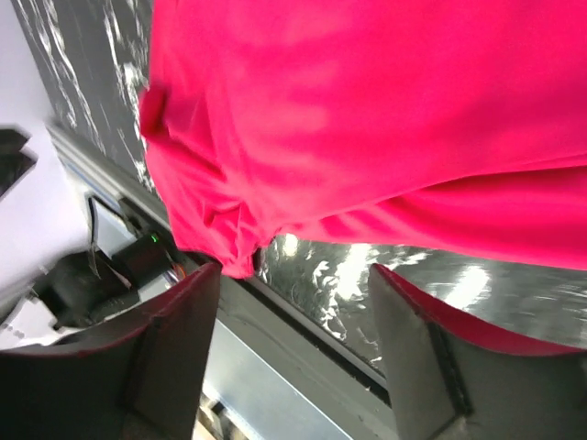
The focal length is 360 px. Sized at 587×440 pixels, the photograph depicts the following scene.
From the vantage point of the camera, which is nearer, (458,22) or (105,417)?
(105,417)

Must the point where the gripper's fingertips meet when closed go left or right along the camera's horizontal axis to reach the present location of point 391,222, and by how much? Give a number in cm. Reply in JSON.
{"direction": "right", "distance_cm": 5.3}

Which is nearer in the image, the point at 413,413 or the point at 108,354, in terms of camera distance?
the point at 108,354

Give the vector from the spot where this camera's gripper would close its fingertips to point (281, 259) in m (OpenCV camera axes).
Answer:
(-0.013, 0.014, 0.183)

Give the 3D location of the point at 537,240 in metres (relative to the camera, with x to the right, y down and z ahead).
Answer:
(0.104, 0.007, 0.154)

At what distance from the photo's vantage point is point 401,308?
0.104 metres

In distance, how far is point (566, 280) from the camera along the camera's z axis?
174 mm

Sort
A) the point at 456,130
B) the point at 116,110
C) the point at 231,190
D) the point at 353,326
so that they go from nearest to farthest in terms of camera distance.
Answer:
the point at 456,130, the point at 231,190, the point at 353,326, the point at 116,110

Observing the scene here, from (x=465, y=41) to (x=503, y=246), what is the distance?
0.090m

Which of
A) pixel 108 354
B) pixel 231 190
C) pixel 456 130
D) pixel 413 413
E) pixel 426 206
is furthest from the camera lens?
pixel 231 190

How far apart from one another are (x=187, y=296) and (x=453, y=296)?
178mm

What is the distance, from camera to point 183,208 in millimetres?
385

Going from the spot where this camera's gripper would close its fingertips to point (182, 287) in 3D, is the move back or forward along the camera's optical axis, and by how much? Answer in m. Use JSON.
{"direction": "back", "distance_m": 0.035}

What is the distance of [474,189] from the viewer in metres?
0.164

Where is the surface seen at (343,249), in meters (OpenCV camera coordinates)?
(0.035, 0.019, 0.269)

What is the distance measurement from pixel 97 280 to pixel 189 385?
0.354 m

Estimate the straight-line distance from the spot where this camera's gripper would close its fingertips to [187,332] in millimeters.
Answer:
55

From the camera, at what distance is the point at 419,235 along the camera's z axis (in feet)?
0.612

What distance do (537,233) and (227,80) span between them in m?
0.184

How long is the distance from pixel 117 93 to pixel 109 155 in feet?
0.429

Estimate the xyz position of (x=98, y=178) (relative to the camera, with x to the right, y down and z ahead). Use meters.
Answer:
(-0.307, -0.071, 0.551)

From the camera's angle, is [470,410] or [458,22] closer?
[470,410]

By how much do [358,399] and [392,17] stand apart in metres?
0.349

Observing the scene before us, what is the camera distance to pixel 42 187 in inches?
24.99

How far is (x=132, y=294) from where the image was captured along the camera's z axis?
43.8 cm

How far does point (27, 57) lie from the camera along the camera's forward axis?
1.581 feet

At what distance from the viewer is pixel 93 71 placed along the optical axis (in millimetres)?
383
